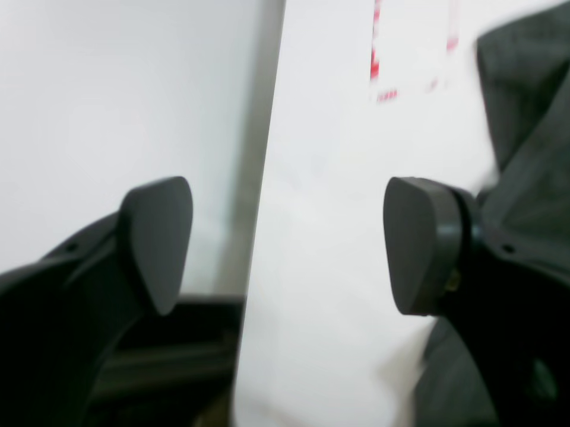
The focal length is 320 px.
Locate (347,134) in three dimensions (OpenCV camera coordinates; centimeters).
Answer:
(6.6, -8.2, 33.5)

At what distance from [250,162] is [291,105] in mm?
95

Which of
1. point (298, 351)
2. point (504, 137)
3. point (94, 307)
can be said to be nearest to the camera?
point (94, 307)

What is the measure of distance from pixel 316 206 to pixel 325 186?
0.077 feet

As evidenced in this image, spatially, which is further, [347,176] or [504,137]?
[347,176]

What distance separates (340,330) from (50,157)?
0.345 metres

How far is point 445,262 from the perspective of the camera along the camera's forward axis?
0.071 m

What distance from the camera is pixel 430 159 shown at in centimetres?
27.0

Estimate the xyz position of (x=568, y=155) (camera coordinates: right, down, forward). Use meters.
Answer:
(0.189, -0.039, 0.207)

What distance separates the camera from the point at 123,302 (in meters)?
0.079

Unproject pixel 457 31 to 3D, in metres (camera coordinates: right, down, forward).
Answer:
(0.151, -0.159, 0.277)

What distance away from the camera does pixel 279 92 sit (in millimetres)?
427

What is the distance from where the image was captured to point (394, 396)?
250 millimetres

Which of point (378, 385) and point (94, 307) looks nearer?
point (94, 307)

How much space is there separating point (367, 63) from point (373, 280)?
0.735 ft

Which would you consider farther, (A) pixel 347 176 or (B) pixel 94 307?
(A) pixel 347 176

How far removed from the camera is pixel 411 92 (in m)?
0.295

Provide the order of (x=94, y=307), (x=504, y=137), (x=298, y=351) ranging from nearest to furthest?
1. (x=94, y=307)
2. (x=504, y=137)
3. (x=298, y=351)

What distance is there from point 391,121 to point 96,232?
0.928ft

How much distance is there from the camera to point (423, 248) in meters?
0.075

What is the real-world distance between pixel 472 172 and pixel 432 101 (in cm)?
7.6

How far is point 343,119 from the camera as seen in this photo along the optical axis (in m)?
0.344

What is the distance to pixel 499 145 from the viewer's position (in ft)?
0.773
